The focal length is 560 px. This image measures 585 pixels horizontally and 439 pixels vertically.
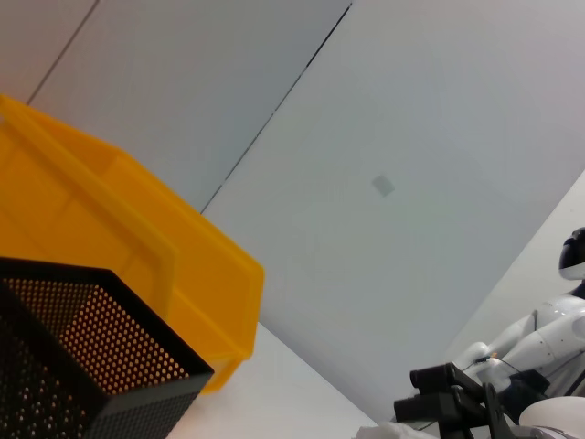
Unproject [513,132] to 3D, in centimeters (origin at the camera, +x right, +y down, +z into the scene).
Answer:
(31.1, -12.3, 77.0)

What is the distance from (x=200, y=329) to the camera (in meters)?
0.45

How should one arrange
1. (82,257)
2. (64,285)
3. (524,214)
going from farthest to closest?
(524,214) > (82,257) > (64,285)

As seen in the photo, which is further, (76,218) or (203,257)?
(203,257)

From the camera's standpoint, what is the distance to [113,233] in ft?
1.13

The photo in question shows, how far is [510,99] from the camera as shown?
2.537 feet

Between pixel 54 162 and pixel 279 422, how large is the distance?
31.9 centimetres

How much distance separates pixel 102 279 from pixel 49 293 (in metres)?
0.03

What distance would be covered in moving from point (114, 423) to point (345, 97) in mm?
698

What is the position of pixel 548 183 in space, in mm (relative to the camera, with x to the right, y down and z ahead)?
(353, -52, 756)

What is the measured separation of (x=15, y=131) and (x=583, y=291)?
1982mm

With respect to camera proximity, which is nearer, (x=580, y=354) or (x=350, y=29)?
(x=350, y=29)

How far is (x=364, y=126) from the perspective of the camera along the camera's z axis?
813mm

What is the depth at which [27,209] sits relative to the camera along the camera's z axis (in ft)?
1.22

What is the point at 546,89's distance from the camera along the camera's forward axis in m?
0.76

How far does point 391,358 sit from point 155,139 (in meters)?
0.43

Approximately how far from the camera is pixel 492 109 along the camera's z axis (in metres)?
0.78

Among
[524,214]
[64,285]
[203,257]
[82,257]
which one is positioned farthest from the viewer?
[524,214]

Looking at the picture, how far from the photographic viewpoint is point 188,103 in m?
0.65

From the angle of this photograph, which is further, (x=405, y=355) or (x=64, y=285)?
(x=405, y=355)

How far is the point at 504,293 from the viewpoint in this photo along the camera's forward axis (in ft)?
7.33

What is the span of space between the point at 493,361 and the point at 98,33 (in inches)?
65.10

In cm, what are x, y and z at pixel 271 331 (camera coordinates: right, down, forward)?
(-2.3, 16.2, 82.0)
